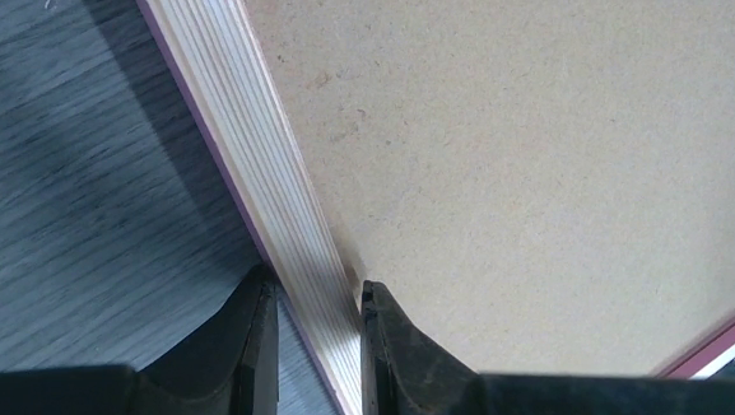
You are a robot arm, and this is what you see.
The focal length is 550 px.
1. Guess how far the point at (333,257) is from the lens. Answer in cm.
15.2 centimetres.
2. Guess how far the point at (505,281) is from the lens. Answer in cm.
20.2 centimetres.
3. Guess how far the point at (494,396) is from the lens. Answer in cm.
4.0 centimetres.
4. Guess how far the point at (22,22) is from the lens. Answer in cm.
9.7 centimetres.
5. Guess how far the point at (264,181) is from the lens. Answer in cm.
13.2 centimetres.
